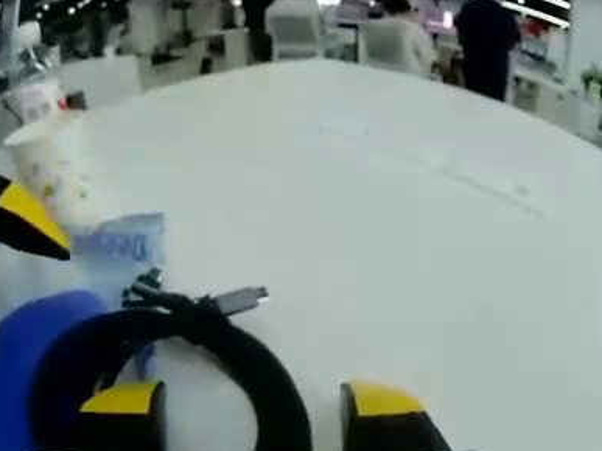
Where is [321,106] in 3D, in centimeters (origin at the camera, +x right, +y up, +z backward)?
(3.5, 18.4, -48.9)

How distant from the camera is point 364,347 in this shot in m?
0.148

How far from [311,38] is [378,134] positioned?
252.4cm

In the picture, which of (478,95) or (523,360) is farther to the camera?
(478,95)

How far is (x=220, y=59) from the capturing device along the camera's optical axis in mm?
4216

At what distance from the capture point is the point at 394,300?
0.568ft

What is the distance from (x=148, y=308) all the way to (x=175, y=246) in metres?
0.070

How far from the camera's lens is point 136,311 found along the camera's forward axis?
0.132 m

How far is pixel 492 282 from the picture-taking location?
0.187 meters

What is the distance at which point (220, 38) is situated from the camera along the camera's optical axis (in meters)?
4.082

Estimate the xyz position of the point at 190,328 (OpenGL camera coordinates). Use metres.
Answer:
(-0.047, -0.045, -0.133)

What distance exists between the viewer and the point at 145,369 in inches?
4.78

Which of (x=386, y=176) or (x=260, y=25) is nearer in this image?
(x=386, y=176)

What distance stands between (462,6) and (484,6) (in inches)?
9.26

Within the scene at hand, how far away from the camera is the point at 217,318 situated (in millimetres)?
138

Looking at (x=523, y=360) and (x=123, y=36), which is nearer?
(x=523, y=360)

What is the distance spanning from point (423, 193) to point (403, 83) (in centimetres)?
58.1
